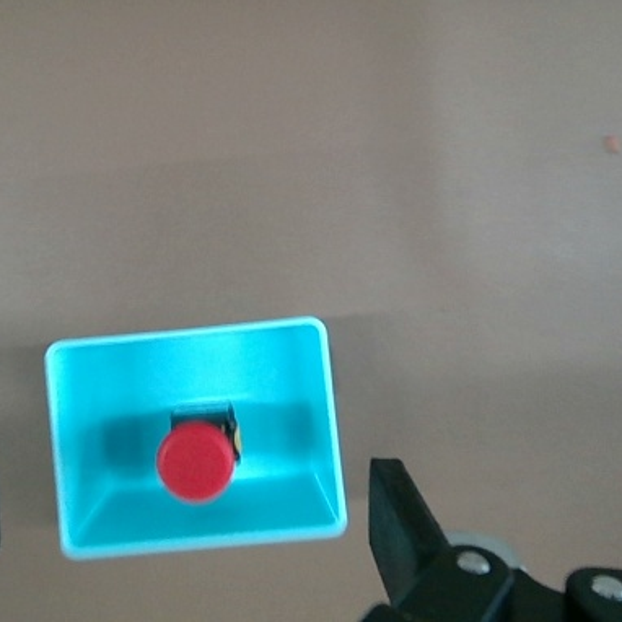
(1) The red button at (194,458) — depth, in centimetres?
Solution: The red button at (194,458) has a depth from the camera of 30.6 centimetres.
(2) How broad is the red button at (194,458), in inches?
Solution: The physical width of the red button at (194,458) comes out to 1.5 inches.
